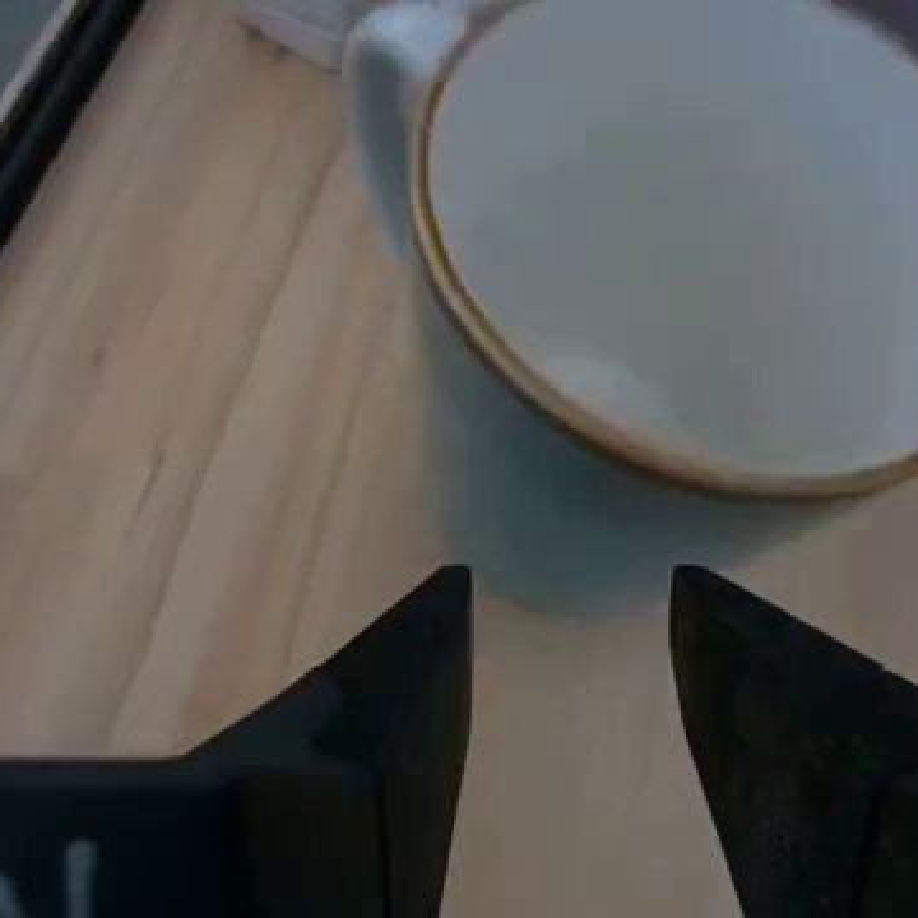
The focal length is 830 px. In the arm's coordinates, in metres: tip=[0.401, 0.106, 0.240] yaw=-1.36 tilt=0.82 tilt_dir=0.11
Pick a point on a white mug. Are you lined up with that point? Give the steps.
White mug: pixel (712, 281)
Spot straight below the gripper: (510, 731)
Error right in the image: about 0.016 m
Error up in the image: about 0.043 m
Image right, in the arm's axes = (cos(yaw), sin(yaw)) = (cos(-1.36), sin(-1.36)) = (0.209, -0.978)
Image up, in the arm's axes = (-sin(yaw), cos(yaw)) = (0.978, 0.209)
Move = error right * image right + error up * image up = 0.016 * (0.209, -0.978) + 0.043 * (0.978, 0.209) = (0.045, -0.007) m
Goal = tip + move = (0.401, 0.106) + (0.045, -0.007) = (0.446, 0.099) m
Length of the move = sqrt(0.045^2 + (-0.007)^2) = 0.046 m
Lined up (within 0.02 m)? 0.046 >= 0.02, so no
